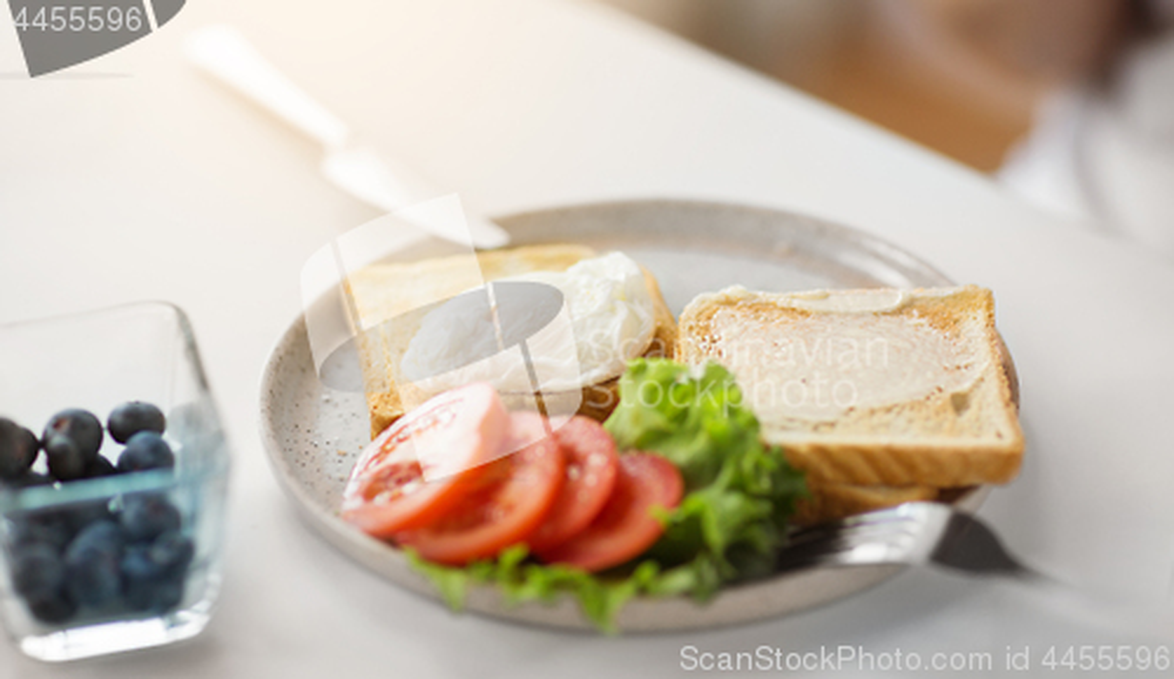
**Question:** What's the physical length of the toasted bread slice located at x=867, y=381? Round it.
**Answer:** 4 inches

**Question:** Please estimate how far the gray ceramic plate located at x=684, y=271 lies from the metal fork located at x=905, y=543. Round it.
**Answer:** 8 inches

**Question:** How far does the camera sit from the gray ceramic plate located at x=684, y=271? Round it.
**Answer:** 24 inches

